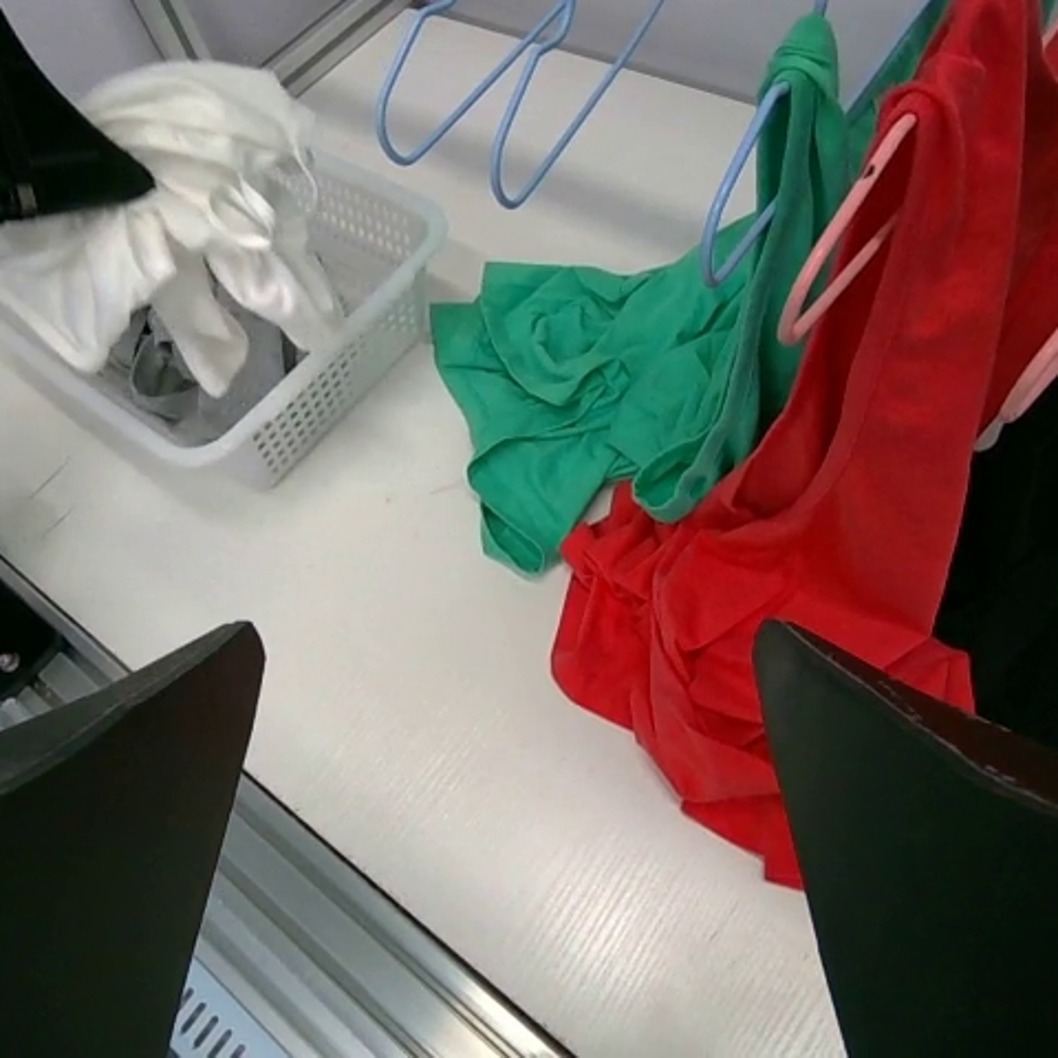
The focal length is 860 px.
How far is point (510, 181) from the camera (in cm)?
78.0
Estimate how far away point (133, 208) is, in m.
0.437
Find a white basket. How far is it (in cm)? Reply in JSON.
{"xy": [373, 232], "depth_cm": 67.0}
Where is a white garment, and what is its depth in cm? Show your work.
Pixel: (212, 126)
Endpoints: (74, 366), (307, 110)
Size in the image = √((307 − 74)² + (366 − 110)²) = 346 px
Real size ≈ 18.9 cm
Depth = focal length × real size / size in the image = 860 × 18.9 / 346 = 47.0 cm
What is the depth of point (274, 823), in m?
0.519
